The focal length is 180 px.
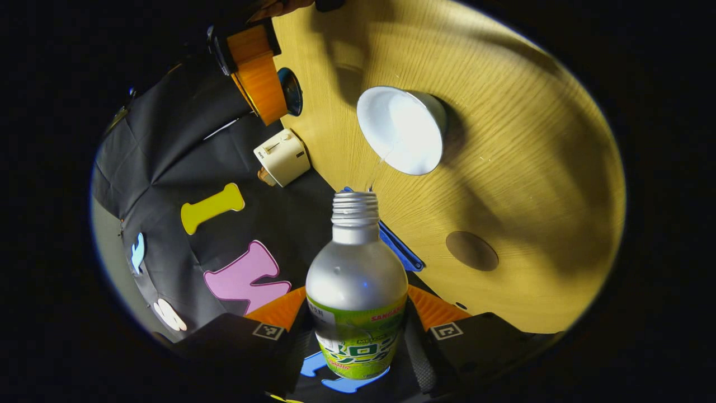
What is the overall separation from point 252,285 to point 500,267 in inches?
24.37

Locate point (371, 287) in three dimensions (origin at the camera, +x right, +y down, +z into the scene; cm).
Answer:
(0.7, 4.8, 8.3)

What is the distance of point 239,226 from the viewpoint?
52.8 cm

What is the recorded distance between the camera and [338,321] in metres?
0.081

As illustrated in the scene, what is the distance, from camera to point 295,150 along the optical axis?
1.835 feet

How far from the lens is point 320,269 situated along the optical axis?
0.302 ft

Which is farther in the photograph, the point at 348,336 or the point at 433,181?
the point at 433,181

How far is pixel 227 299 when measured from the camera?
0.383 m

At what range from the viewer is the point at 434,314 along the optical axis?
8.3 cm

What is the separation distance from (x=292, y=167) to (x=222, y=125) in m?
0.406

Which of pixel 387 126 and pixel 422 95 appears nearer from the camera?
pixel 422 95

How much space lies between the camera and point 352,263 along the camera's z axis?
89mm

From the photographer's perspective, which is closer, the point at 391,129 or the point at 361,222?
the point at 361,222

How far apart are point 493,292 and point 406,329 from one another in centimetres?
33.7

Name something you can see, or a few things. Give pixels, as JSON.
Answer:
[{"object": "water bottle", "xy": [357, 291]}]

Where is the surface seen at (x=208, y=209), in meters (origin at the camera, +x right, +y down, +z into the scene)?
(-0.586, 0.020, 0.528)

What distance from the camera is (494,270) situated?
0.219 meters

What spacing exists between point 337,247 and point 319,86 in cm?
31.7
